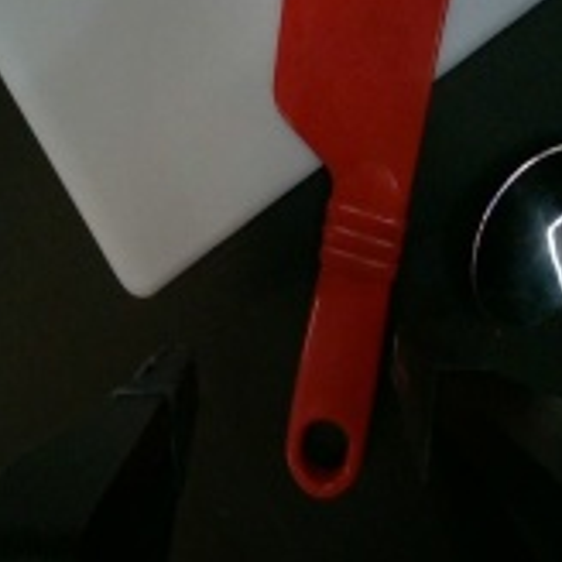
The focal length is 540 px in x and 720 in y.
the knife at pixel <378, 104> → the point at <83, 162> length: 8.9 cm
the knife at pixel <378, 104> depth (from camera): 14.1 cm
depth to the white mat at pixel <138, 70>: 15.1 cm
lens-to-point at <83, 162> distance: 16.4 cm
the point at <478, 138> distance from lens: 14.6 cm
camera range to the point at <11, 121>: 16.6 cm
